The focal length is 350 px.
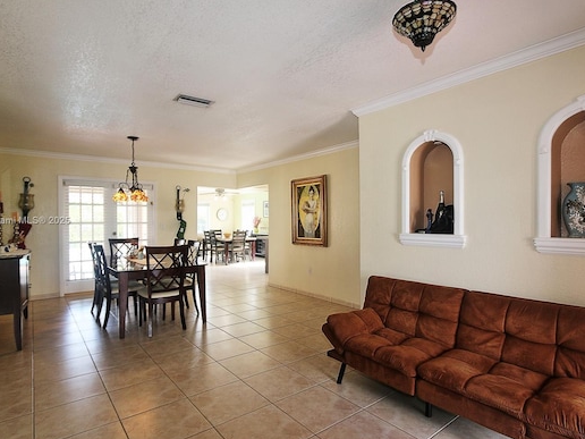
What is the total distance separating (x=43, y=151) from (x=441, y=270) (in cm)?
629

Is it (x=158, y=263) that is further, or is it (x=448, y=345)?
(x=158, y=263)

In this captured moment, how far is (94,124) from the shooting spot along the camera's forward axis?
164 inches

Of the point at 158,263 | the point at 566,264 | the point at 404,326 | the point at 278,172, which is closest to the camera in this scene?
the point at 566,264

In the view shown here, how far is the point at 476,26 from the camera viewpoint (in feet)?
7.07

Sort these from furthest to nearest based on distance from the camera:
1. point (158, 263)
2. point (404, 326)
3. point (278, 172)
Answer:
1. point (278, 172)
2. point (158, 263)
3. point (404, 326)

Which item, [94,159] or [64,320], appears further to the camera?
[94,159]

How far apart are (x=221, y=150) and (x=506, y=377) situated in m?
4.86

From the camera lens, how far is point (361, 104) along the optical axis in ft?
11.5

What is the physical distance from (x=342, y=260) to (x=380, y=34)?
145 inches

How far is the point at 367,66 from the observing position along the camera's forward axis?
267 centimetres

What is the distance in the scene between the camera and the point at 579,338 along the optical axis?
2049 mm

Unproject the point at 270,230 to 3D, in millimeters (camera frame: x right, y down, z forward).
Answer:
(-448, 229, 6982)

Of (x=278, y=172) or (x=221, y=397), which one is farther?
(x=278, y=172)

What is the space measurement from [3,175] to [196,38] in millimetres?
5213

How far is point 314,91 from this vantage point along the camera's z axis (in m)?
3.16

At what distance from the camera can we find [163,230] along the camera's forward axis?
7.07 meters

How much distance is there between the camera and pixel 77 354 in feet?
11.2

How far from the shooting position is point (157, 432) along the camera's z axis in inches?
84.9

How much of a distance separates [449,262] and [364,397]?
1.28m

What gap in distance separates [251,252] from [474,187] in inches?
371

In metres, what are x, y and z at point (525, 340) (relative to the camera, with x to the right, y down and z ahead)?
(1.49, 0.78, 2.25)

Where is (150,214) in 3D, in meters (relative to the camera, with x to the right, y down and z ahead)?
(-2.84, -0.09, 6.90)
